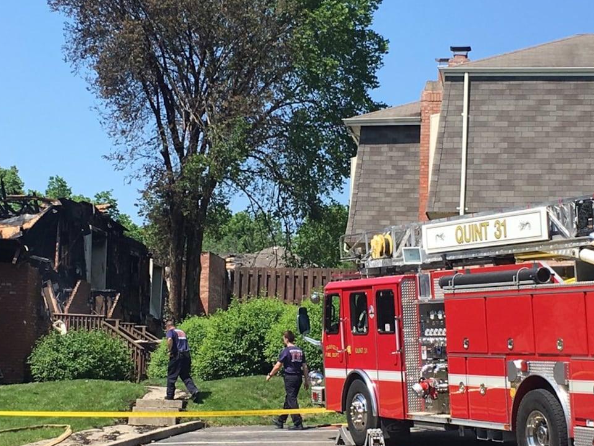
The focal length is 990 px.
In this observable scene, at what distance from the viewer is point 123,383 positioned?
2092 cm

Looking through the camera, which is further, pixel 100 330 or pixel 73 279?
pixel 73 279

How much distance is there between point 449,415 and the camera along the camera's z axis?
42.5ft

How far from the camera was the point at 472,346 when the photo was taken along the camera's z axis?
12329mm

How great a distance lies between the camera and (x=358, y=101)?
126ft

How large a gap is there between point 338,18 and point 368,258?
78.0 feet

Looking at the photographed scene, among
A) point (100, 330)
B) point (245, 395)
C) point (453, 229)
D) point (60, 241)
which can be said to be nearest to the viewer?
point (453, 229)

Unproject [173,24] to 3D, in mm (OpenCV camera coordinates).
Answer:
(-4082, -6571, 32725)

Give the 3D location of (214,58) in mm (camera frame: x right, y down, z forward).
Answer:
(-2834, -5688, 34188)

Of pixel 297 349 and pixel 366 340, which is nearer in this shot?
pixel 366 340

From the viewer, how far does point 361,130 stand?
2612cm

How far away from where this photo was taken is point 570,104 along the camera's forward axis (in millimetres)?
21690

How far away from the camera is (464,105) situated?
71.8 feet

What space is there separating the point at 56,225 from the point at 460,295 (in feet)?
67.6

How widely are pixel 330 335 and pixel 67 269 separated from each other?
16.9 m

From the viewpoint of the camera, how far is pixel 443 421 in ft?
42.7

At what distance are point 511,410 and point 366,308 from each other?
365 cm

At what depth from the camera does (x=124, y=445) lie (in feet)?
50.0

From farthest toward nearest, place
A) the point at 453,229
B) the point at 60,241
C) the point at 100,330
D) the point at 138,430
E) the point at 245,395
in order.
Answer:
the point at 60,241 > the point at 100,330 > the point at 245,395 > the point at 138,430 > the point at 453,229

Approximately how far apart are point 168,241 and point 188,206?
1867 millimetres

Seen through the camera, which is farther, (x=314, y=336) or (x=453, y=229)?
(x=314, y=336)

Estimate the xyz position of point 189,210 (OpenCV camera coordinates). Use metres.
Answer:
(-3.63, -0.41, 33.24)

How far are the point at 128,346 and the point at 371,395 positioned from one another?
41.3ft
